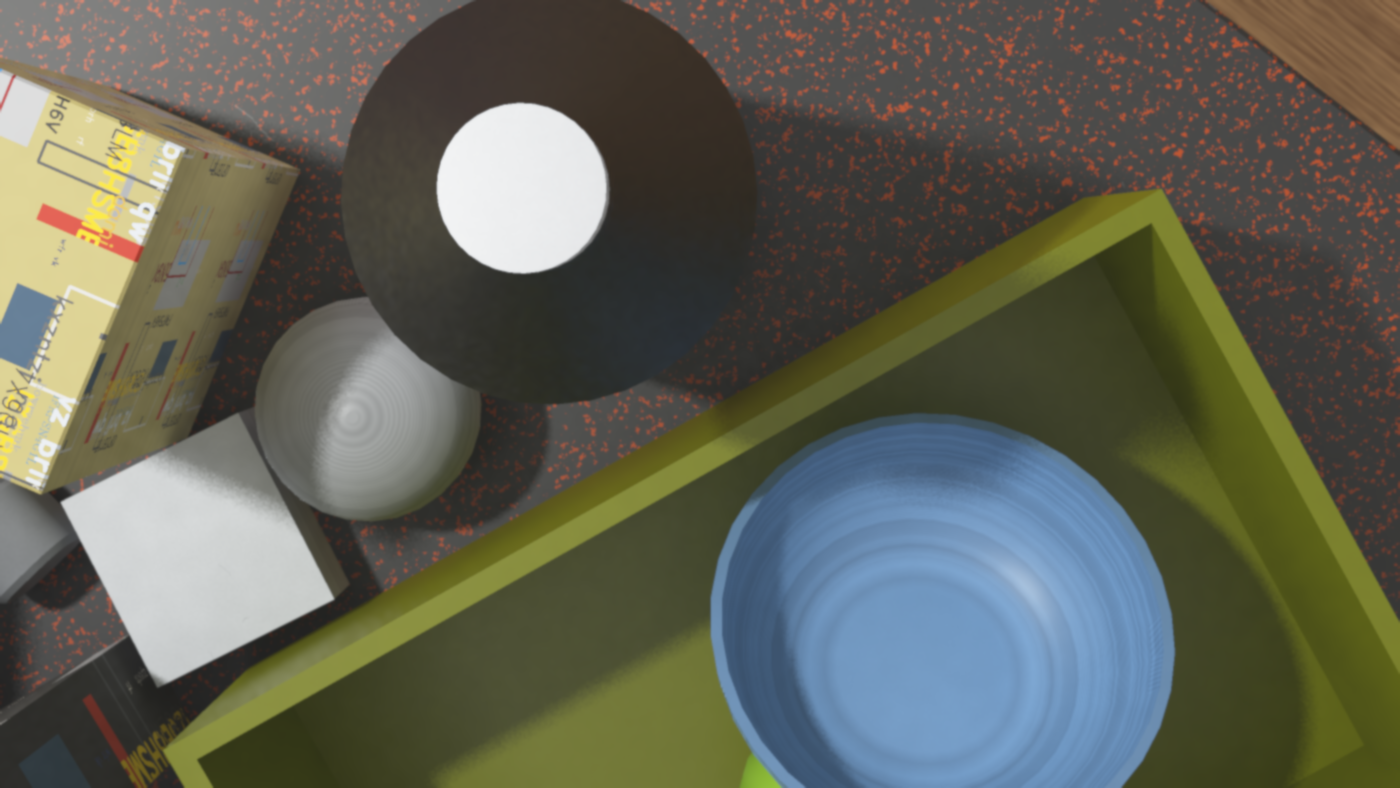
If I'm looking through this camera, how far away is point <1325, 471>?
72.9 cm

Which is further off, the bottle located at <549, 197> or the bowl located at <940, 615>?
The bowl

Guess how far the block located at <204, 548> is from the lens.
69.8 cm

